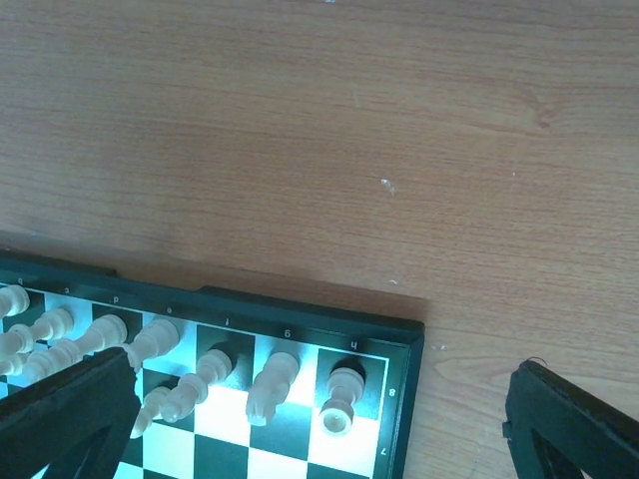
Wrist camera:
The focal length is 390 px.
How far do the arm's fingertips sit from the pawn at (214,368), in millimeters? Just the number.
108
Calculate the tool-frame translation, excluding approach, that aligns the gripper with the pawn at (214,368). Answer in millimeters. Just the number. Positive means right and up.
(-53, -65)
